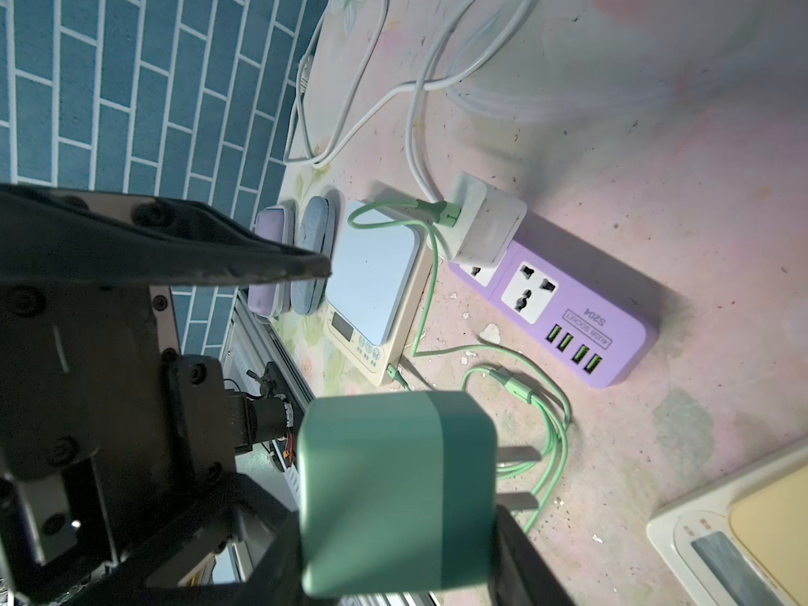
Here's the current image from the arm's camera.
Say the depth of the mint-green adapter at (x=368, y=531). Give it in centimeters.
Estimated at 7.6 cm.
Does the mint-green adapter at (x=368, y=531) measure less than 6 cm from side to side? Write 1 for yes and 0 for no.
1
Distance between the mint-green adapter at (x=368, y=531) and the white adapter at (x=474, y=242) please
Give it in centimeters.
My estimate is 20.9 cm.
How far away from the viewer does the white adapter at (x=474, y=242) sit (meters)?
Looks like 0.252 m.
